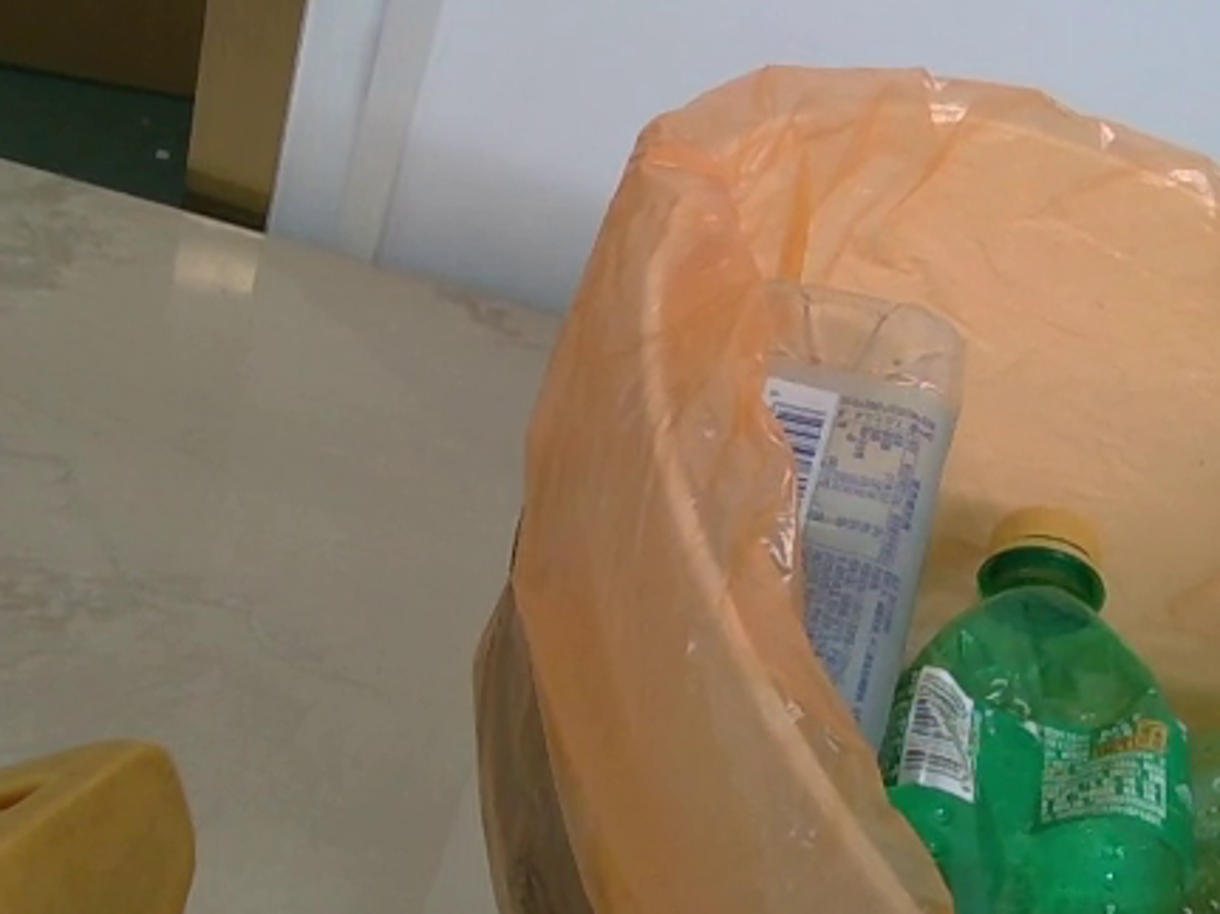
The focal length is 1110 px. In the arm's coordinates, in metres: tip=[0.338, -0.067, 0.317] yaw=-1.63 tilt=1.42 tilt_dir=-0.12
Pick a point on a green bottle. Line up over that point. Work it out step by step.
Green bottle: at (1068, 782)
Where the gripper would land: below the image
Offset right in the image ≈ 0.118 m
Offset up in the image ≈ 0.088 m
Image right, in the arm's axes = (cos(yaw), sin(yaw)) = (cos(-1.63), sin(-1.63)) = (-0.059, -0.998)
Image up, in the arm's axes = (-sin(yaw), cos(yaw)) = (0.998, -0.059)
Move = offset right × image right + offset up × image up = 0.118 × (-0.059, -0.998) + 0.088 × (0.998, -0.059) = (0.081, -0.123) m
Goal = tip + move = (0.338, -0.067) + (0.081, -0.123) = (0.419, -0.190) m
Distance to move = √(0.081² + (-0.123)²) = 0.147 m
Lined up before the move (within 0.02 m)? 0.147 ≥ 0.02, so no
